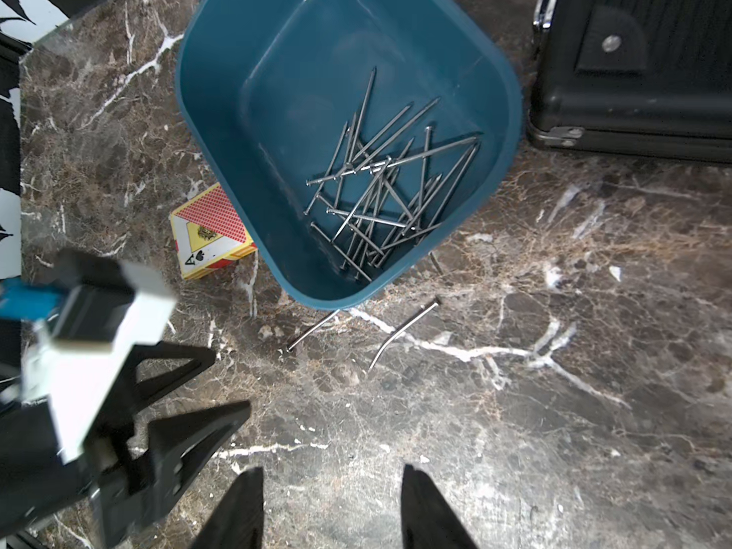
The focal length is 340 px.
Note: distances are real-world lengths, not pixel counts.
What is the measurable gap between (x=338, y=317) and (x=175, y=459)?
0.474 ft

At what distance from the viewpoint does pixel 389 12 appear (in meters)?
0.250

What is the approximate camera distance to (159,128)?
359 mm

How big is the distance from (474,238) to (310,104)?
0.168m

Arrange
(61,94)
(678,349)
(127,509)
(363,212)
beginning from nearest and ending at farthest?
(127,509), (678,349), (363,212), (61,94)

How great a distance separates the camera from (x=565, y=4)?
0.170m

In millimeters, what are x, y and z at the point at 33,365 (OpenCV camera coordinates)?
(-154, 39, 137)

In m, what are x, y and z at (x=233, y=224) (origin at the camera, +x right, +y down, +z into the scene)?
(-0.119, -0.041, 0.292)

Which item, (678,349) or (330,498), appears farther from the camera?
(330,498)

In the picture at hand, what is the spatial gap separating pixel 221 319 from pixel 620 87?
31.8cm

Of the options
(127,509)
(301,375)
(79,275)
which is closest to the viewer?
(79,275)

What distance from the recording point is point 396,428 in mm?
252

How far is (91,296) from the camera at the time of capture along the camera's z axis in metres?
0.127

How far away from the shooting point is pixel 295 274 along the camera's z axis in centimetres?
22.6

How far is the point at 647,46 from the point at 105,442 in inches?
11.87

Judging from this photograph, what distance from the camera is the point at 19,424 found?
0.491 feet

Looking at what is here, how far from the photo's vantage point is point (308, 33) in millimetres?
285

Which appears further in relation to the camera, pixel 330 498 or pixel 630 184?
pixel 330 498

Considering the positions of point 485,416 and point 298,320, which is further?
point 298,320

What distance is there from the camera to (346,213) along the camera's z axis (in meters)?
0.261

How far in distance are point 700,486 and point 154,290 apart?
295 mm

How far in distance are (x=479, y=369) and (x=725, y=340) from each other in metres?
0.118

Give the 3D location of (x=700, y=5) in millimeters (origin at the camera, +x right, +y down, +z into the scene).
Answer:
(128, -97, 152)
